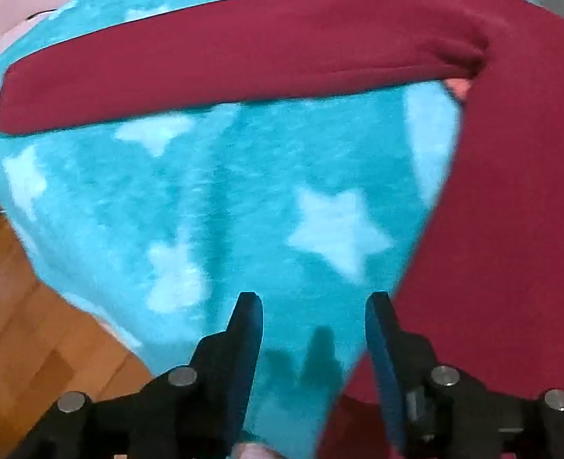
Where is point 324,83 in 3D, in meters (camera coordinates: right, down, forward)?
(0.027, -0.096, 0.239)

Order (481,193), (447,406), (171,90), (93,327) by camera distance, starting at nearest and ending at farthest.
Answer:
1. (447,406)
2. (481,193)
3. (171,90)
4. (93,327)

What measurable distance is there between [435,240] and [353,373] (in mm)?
83

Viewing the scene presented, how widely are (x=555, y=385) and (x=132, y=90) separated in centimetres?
31.9

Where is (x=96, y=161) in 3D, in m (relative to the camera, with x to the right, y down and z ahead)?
(-0.117, -0.040, 0.217)

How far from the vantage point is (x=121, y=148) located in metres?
0.221

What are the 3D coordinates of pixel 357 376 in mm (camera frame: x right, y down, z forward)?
(35, 71, 170)

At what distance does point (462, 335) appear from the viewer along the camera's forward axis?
171 mm

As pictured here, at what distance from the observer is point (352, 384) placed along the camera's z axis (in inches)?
6.63

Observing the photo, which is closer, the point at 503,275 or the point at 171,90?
the point at 503,275

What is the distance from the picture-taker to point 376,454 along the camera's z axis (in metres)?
0.154

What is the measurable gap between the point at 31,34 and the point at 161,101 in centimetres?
19.7

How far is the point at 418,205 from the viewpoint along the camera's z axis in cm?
21.1

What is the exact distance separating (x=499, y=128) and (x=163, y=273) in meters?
0.226

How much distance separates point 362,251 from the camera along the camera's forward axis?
0.199 metres

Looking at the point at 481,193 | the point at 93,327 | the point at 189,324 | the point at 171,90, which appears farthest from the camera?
the point at 93,327

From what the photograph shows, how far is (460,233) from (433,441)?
0.149 m

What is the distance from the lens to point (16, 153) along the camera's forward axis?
0.221m

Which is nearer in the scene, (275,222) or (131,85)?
(275,222)

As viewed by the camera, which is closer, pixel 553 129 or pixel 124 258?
pixel 124 258

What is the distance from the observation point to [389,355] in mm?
91

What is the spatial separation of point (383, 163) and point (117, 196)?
159 millimetres

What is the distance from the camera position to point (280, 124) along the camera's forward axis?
0.230 m
